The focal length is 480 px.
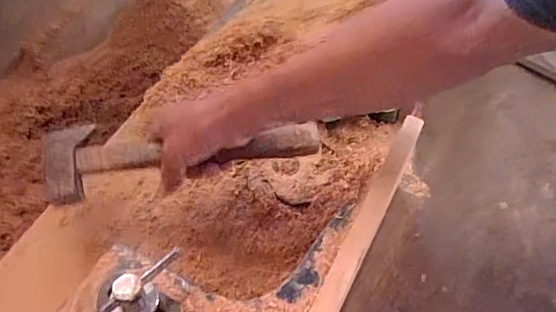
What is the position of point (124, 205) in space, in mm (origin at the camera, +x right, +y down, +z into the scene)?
(-185, 60, 581)

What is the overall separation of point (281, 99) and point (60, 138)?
0.253 m

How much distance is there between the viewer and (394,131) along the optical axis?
0.655m

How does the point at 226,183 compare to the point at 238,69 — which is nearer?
the point at 226,183

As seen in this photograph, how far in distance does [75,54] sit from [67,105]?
13.9 centimetres

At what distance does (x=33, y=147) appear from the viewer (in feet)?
3.701

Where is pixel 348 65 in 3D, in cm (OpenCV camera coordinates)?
(6.2, -7.9, 41.9)

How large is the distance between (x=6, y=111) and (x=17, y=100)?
4.3cm

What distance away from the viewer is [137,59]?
139.9 cm

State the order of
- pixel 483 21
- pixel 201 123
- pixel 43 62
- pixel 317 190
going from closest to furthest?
pixel 483 21, pixel 201 123, pixel 317 190, pixel 43 62

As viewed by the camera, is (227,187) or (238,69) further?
(238,69)

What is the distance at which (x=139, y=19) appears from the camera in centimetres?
140.1

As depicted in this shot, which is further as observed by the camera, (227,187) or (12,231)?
(12,231)

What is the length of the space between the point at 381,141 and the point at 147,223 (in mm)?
321

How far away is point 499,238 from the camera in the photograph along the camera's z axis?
58.4 cm

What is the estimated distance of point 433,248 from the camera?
0.572m

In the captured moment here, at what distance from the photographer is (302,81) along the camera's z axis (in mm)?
437

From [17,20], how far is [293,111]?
92.8cm

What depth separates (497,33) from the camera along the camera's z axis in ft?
1.208

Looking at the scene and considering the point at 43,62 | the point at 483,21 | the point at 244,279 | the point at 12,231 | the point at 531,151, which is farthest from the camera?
the point at 43,62

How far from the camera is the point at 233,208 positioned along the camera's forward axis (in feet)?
1.919

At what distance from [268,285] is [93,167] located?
22.5 cm

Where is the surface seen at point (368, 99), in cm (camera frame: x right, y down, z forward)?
(8.1, -5.1, 43.2)
